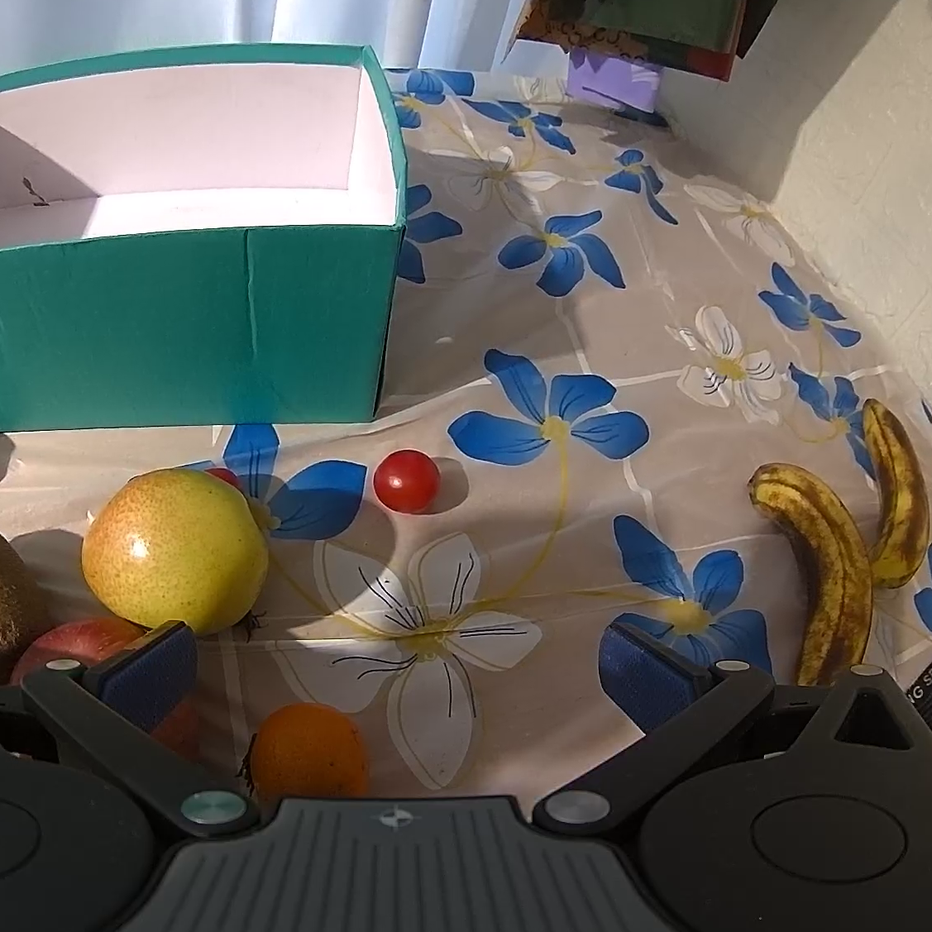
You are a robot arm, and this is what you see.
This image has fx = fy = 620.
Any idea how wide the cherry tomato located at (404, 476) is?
2.6 centimeters
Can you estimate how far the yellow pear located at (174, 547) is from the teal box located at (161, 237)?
10.0 centimeters
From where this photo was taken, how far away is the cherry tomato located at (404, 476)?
24.8 centimeters
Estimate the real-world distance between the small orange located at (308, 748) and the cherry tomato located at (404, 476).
11.5 centimeters
